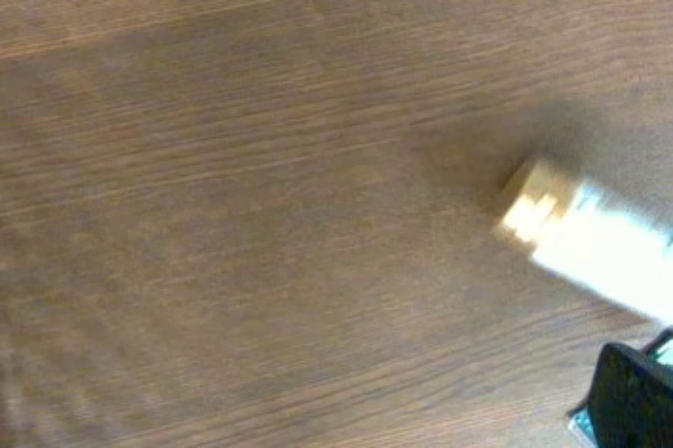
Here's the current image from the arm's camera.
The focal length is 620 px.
1. sideways move needed to align with the tube located at (613, 249)? Measure in centimetres.
right 18.9
2. How far forward is the tube located at (613, 249), measured from the fingertips along where the gripper points? Measure in centimetres.
23.1
